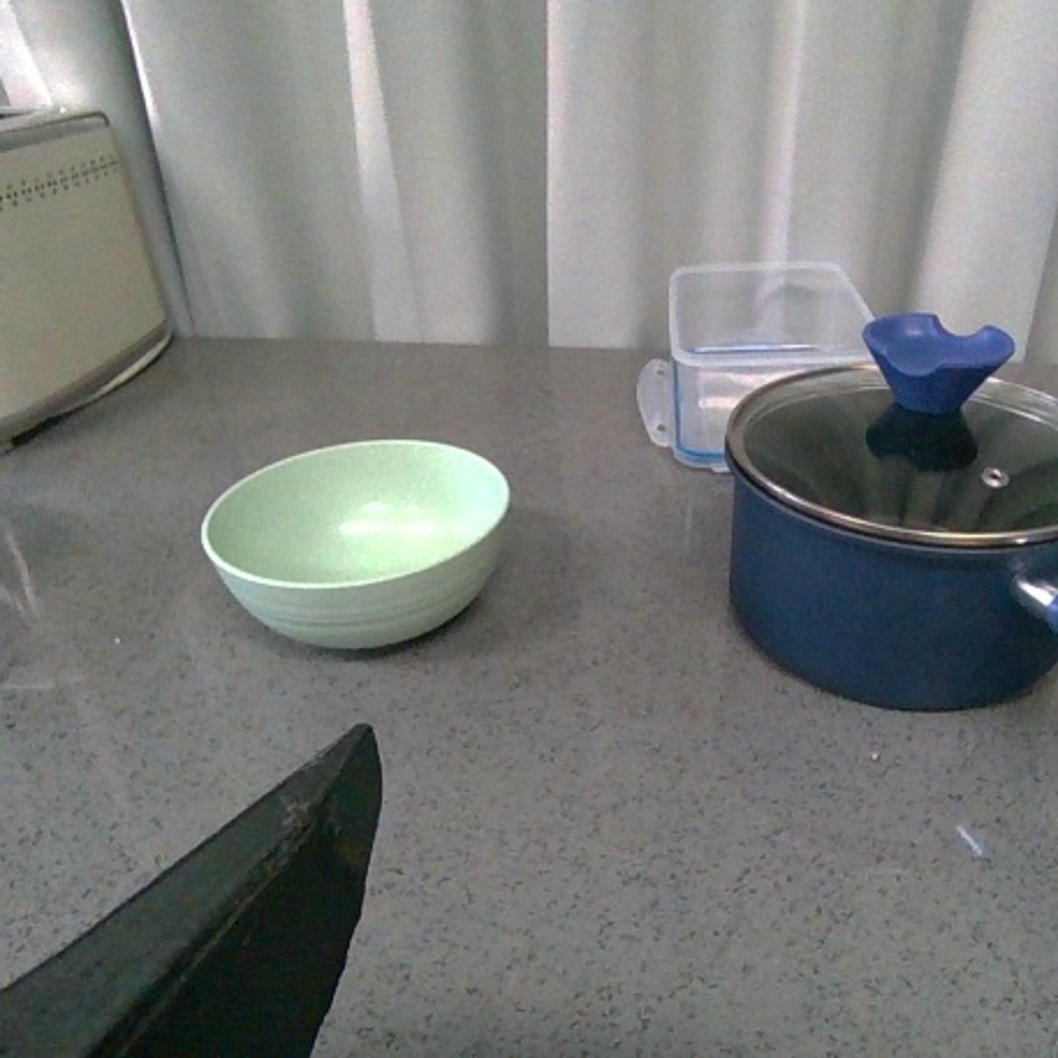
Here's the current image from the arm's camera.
Q1. Which direction, left or right, would a camera pan that heads away from the dark navy pot near (x=924, y=535)?
A1. left

Q2. Which way should the wrist camera pan, right or left, to bring the green bowl near (x=357, y=540) to the middle of the image?
A2. left

Q3. If air were blown at the green bowl near (x=357, y=540) from the photo's middle outward, which way would the green bowl near (x=357, y=540) be pushed, left or right?
A3. left

